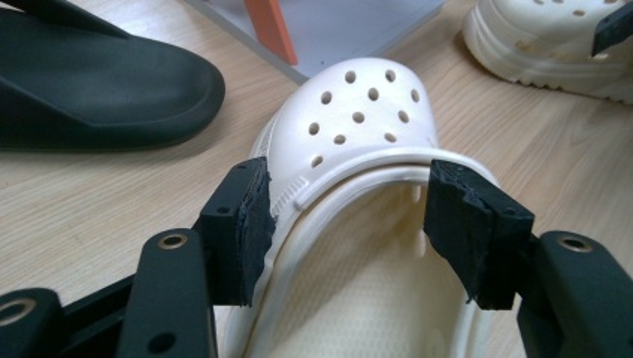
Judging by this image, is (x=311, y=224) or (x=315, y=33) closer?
(x=311, y=224)

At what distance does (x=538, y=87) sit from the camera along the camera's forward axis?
326 mm

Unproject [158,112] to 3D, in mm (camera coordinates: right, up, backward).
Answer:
(-95, 40, -195)

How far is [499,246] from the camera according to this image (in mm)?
72

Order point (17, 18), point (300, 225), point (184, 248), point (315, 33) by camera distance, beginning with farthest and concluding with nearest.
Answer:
point (315, 33) → point (17, 18) → point (300, 225) → point (184, 248)

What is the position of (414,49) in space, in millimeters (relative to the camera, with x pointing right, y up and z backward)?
(98, 130, -323)

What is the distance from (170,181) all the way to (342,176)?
0.136m

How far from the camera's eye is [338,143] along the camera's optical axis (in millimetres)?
165

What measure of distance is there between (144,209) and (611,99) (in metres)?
0.439

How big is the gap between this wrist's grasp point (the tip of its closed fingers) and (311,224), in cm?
1.9

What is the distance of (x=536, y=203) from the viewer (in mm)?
244

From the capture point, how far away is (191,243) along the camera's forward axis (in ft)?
0.221

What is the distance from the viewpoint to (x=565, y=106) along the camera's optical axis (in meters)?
0.317

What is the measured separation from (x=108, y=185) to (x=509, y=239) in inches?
8.05

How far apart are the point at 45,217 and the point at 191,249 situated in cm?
16.3

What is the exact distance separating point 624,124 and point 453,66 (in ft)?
0.588

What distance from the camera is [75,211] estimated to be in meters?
0.179

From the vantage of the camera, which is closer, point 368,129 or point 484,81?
point 368,129

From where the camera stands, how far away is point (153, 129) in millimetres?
192

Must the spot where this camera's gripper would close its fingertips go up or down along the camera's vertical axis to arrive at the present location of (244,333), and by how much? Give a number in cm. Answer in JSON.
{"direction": "down", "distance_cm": 4.4}

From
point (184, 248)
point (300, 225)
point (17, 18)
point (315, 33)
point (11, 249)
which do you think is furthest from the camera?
point (315, 33)

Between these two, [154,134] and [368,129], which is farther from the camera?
[154,134]

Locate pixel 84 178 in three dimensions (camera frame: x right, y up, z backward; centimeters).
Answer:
(-13.7, 0.1, -19.0)

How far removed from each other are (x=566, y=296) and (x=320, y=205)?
70mm

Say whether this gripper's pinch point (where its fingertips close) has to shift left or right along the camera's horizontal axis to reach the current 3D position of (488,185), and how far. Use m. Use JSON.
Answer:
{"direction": "right", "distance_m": 0.035}

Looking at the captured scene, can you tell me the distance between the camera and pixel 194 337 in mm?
47

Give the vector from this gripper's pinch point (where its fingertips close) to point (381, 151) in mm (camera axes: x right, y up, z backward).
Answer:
(10, 11, 10)
